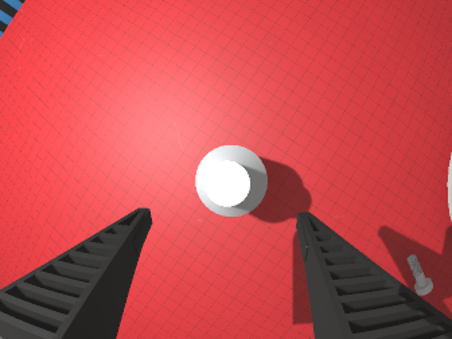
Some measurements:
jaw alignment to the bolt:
22.0 centimetres to the right and 18.7 centimetres down
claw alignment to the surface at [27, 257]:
29.5 centimetres to the left and 19.3 centimetres down
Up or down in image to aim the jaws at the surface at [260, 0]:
up
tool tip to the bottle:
6.6 centimetres
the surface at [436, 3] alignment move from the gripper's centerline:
28.4 centimetres to the right and 13.3 centimetres up
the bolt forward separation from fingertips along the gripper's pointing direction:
8.8 centimetres
